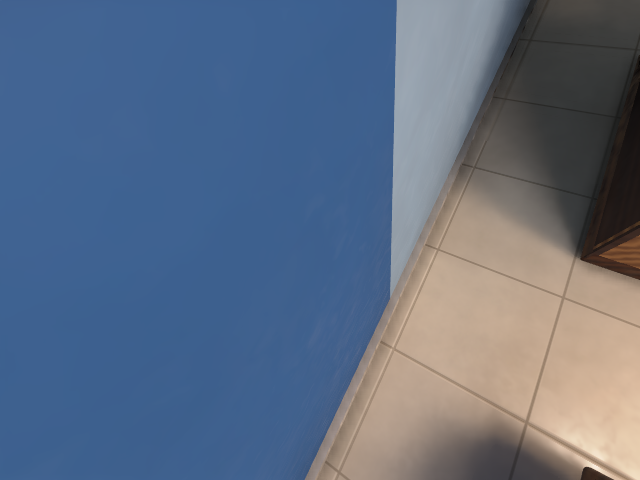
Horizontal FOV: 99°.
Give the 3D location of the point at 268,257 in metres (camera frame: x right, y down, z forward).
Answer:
(-0.023, 0.008, 0.121)

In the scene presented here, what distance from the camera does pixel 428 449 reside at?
0.67m

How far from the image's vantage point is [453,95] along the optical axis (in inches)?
14.87

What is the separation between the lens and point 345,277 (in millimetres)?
250

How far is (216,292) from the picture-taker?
99 mm

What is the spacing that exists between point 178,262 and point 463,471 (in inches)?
33.73

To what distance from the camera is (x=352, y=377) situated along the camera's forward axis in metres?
0.69

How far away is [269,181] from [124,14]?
0.06 meters

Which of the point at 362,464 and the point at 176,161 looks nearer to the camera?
the point at 176,161

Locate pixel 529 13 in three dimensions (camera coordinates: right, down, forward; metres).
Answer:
(0.804, -0.869, 1.055)

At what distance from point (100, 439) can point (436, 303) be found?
829 mm

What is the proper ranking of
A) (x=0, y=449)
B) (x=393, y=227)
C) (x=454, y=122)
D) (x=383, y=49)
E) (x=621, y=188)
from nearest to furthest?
(x=0, y=449)
(x=383, y=49)
(x=393, y=227)
(x=454, y=122)
(x=621, y=188)

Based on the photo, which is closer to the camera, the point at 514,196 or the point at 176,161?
the point at 176,161

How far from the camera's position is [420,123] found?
273 mm

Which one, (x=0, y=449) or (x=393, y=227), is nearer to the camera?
(x=0, y=449)

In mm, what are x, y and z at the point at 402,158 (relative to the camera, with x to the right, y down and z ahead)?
(79, -78, 264)

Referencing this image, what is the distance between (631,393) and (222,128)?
1.00 m

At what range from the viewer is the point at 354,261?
256mm

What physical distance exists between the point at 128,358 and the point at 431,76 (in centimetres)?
28.4

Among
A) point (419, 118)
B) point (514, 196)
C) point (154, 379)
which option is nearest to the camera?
point (154, 379)

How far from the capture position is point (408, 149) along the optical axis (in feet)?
0.89

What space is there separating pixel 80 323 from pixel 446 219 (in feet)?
3.12

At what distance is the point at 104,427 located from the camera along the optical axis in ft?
0.26
